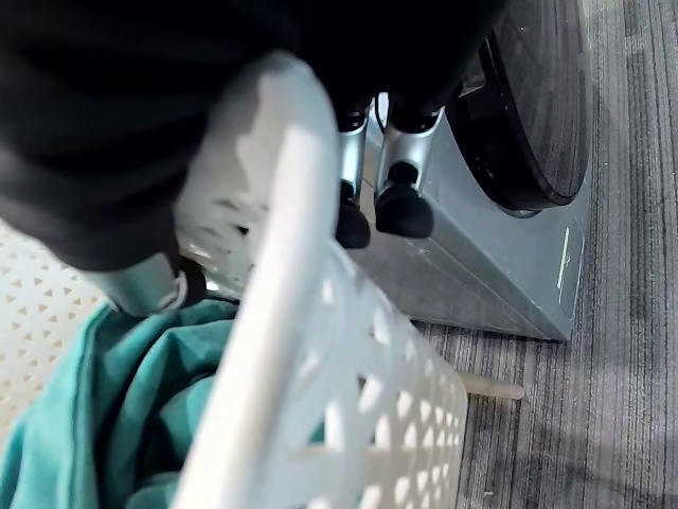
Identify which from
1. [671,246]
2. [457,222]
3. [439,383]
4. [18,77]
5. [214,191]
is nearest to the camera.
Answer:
[18,77]

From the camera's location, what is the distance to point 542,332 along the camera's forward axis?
566mm

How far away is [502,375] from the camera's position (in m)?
0.609

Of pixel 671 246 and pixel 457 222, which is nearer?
pixel 457 222

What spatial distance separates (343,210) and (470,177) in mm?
203

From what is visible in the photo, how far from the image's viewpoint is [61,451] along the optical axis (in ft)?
0.405

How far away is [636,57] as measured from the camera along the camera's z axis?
0.682 meters

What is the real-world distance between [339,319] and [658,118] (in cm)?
88.4

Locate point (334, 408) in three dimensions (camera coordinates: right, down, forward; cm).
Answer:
(0.1, 2.7, 6.6)

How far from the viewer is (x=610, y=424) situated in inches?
20.07

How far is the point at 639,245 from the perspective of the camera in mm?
568

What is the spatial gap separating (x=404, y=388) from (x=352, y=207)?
0.067 metres

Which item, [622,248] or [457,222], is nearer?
[457,222]

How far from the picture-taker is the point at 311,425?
59 mm

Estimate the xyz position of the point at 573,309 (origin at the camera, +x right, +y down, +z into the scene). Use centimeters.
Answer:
(42.3, 6.2, 58.3)

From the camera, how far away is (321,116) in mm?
55

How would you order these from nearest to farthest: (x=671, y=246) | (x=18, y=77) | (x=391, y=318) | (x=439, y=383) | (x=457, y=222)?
1. (x=18, y=77)
2. (x=391, y=318)
3. (x=439, y=383)
4. (x=457, y=222)
5. (x=671, y=246)

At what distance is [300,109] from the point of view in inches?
2.12

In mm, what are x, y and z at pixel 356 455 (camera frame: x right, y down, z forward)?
(6, 43, 78)

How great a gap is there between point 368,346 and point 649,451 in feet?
2.124

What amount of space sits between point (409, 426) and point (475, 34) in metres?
0.109

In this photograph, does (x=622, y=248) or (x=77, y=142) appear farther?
(x=622, y=248)

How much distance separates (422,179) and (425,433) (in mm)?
97
